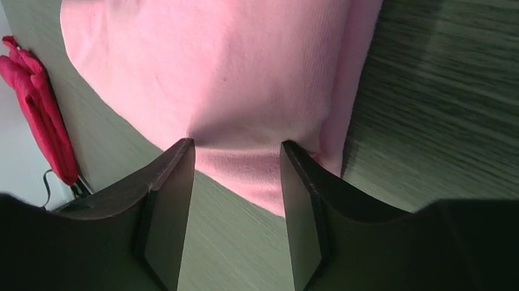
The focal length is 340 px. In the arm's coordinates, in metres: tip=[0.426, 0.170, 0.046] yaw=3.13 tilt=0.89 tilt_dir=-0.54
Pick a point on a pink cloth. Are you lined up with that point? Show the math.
Pink cloth: at (226, 36)
Spot straight below the gripper: (253, 137)
Error right in the picture ≈ -0.020 m
Error up in the picture ≈ 0.043 m
Picture right, in the arm's axes = (cos(yaw), sin(yaw)) = (cos(3.13), sin(3.13)) = (-1.000, 0.012)
Picture up, in the arm's axes = (-sin(yaw), cos(yaw)) = (-0.012, -1.000)
Move = error right × picture right + error up × picture up = -0.020 × (-1.000, 0.012) + 0.043 × (-0.012, -1.000) = (0.019, -0.043) m
New position = tip + move = (0.426, 0.170) + (0.019, -0.043) = (0.445, 0.127) m
Length of the move = √(0.019² + (-0.043)²) = 0.047 m
Lined up (within 0.02 m)? 0.047 ≥ 0.02, so no
